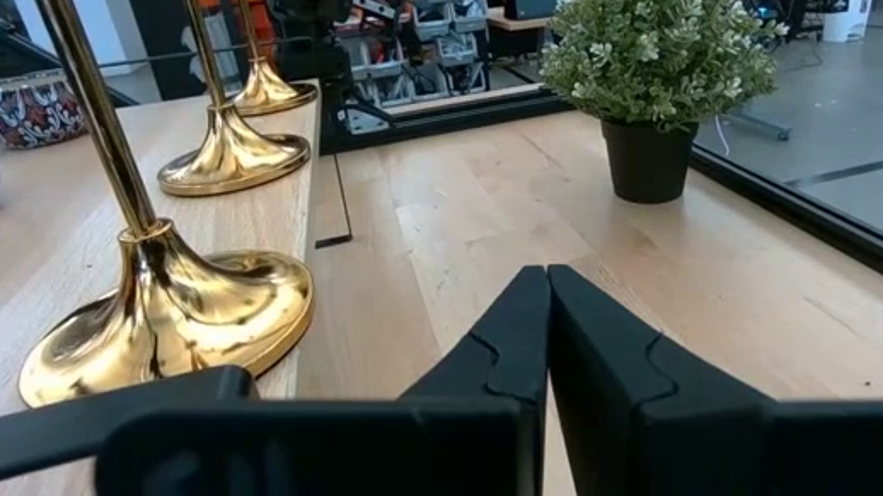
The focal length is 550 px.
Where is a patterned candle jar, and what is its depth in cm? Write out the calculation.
Location: (23, 106)
Edge pixels: (20, 77), (34, 148)
Span in the image = √((34 - 20)² + (148 - 77)²) = 72 px
Actual span ≈ 4.1 cm
Distance from the camera = focal length · actual span / span in the image = 550 · 4.1 / 72 = 31.3 cm
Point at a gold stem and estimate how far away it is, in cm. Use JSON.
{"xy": [118, 155], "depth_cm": 12.2}
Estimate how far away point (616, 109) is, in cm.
43.5
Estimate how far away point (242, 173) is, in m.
0.236
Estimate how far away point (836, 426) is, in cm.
3.4
